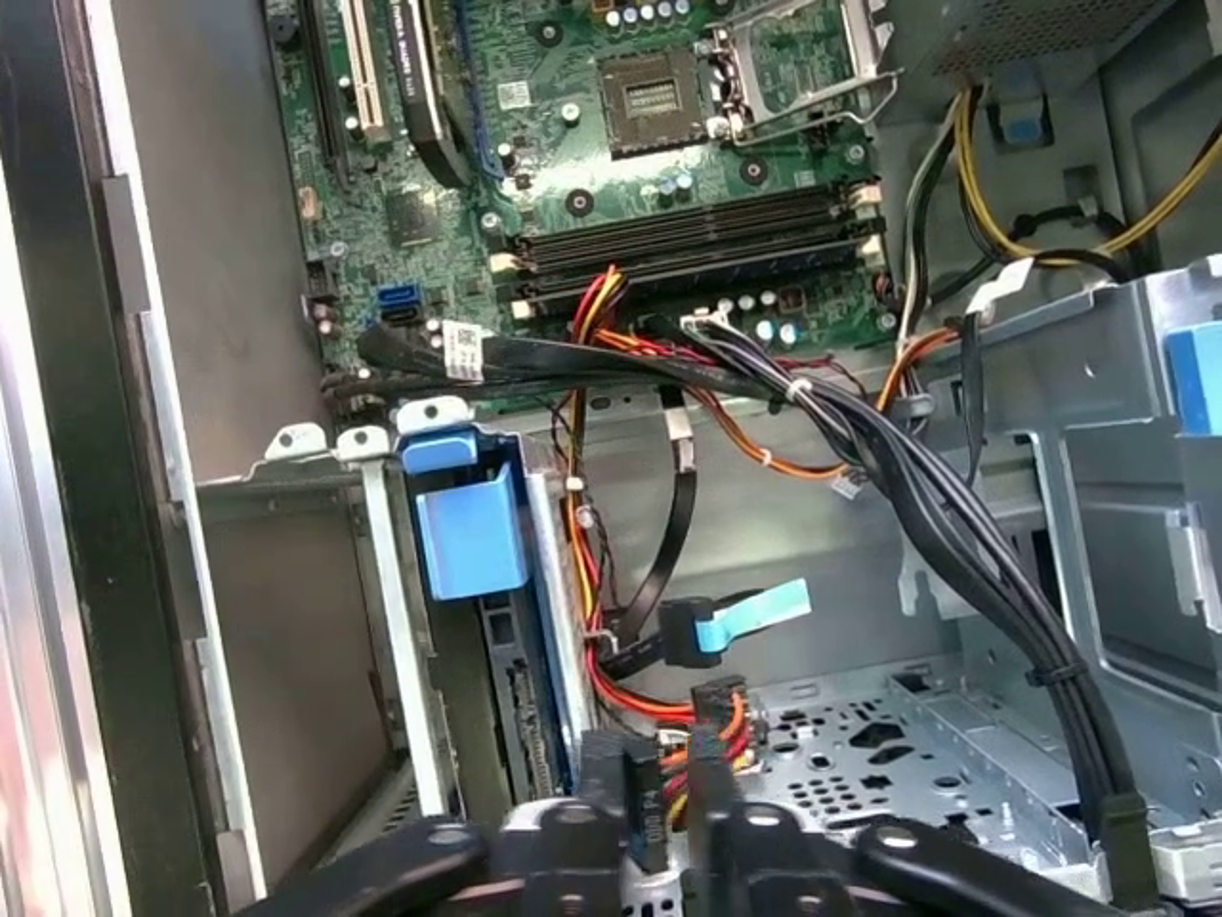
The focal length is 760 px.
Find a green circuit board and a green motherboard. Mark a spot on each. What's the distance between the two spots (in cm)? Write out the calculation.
Green circuit board: at (541, 58), depth ≈ 32.3 cm
Green motherboard: at (600, 157), depth ≈ 32.2 cm
Offset in the image plane ≈ 5.0 cm
Depth offset = 32.3 - 32.2 = 0.1 cm
Straight-line distance = √(offset in the image plane² + depth offset²) = √(5.0² + 0.1²) = 5.0 cm
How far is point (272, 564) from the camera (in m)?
0.254
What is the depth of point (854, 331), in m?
0.320
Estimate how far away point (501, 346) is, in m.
0.248
